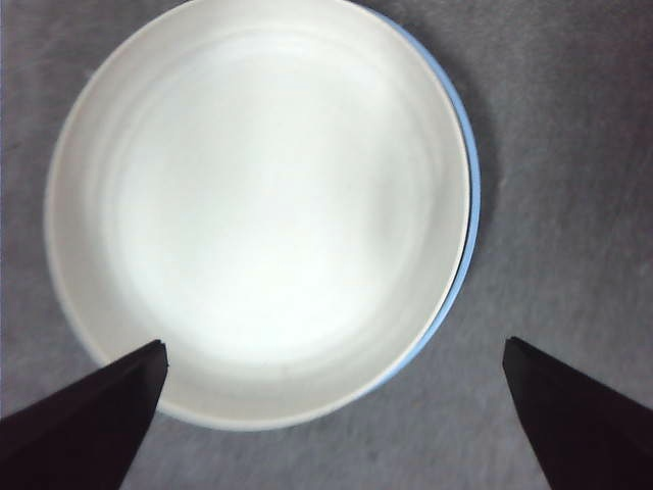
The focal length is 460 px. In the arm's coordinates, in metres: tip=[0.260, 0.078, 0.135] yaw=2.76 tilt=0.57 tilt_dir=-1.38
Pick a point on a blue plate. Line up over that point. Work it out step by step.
Blue plate: at (475, 205)
Spot straight below the gripper: (400, 328)
Gap right in the image ≈ 0.034 m
Gap up in the image ≈ 0.055 m
Image right, in the arm's axes = (cos(yaw), sin(yaw)) = (cos(2.76), sin(2.76)) = (-0.928, 0.372)
Image up, in the arm's axes = (-sin(yaw), cos(yaw)) = (-0.372, -0.928)
Move = gap right × image right + gap up × image up = 0.034 × (-0.928, 0.372) + 0.055 × (-0.372, -0.928) = (-0.052, -0.038) m
Target = tip + move = (0.260, 0.078) + (-0.052, -0.038) = (0.208, 0.040) m
Distance to move = √((-0.052)² + (-0.038)²) = 0.064 m
Lined up before the move (within 0.02 m)? 0.064 ≥ 0.02, so no
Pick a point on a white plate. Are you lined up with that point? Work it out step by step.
White plate: at (261, 209)
Spot straight below the gripper: (400, 328)
Gap right in the image ≈ -0.077 m
Gap up in the image ≈ 0.060 m
Image right, in the arm's axes = (cos(yaw), sin(yaw)) = (cos(2.76), sin(2.76)) = (-0.928, 0.372)
Image up, in the arm's axes = (-sin(yaw), cos(yaw)) = (-0.372, -0.928)
Move = gap right × image right + gap up × image up = -0.077 × (-0.928, 0.372) + 0.060 × (-0.372, -0.928) = (0.049, -0.084) m
Target = tip + move = (0.260, 0.078) + (0.049, -0.084) = (0.309, -0.006) m
Distance to move = √(0.049² + (-0.084)²) = 0.097 m
Lined up (within 0.02 m)? 0.097 ≥ 0.02, so no
